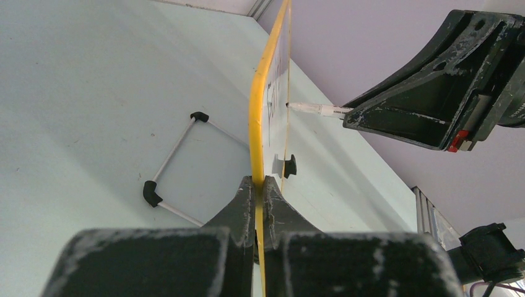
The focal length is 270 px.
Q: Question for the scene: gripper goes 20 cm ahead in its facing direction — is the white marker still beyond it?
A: No.
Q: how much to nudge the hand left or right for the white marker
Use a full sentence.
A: For the fingers to line up with the white marker, the hand should shift 5.8 cm to the right.
